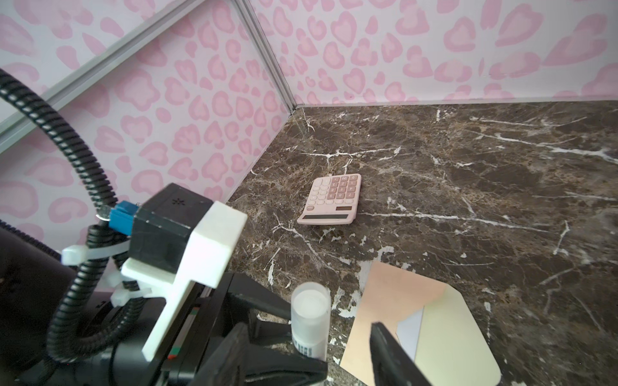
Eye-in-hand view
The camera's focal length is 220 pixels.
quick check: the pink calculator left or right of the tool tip Right.
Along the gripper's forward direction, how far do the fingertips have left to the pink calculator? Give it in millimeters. 341 millimetres.
